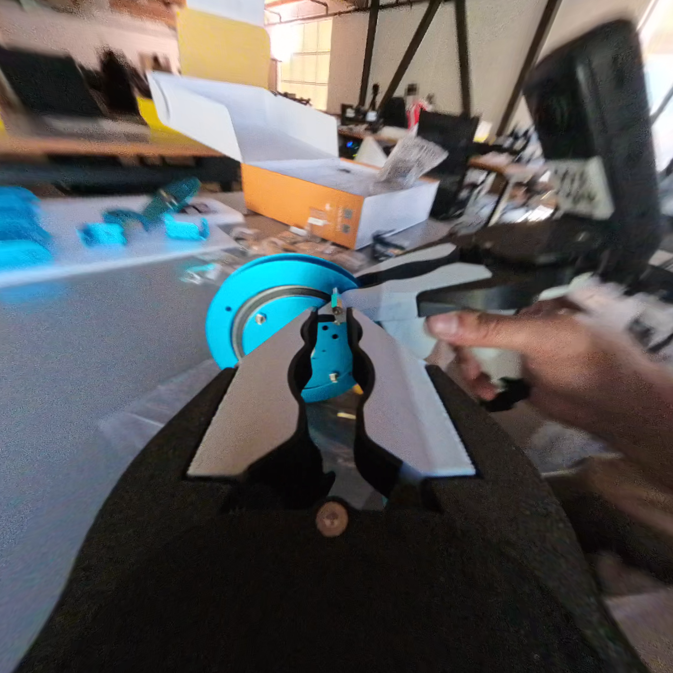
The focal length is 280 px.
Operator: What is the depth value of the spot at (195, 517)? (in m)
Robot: About 0.055 m
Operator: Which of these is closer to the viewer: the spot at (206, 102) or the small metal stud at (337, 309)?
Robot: The small metal stud at (337, 309)
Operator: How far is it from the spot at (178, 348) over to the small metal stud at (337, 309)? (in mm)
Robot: About 181 mm
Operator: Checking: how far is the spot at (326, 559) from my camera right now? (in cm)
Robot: About 4.7 cm
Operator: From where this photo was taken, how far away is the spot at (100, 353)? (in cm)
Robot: About 24.6 cm
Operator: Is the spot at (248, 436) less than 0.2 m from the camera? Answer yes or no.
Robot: Yes
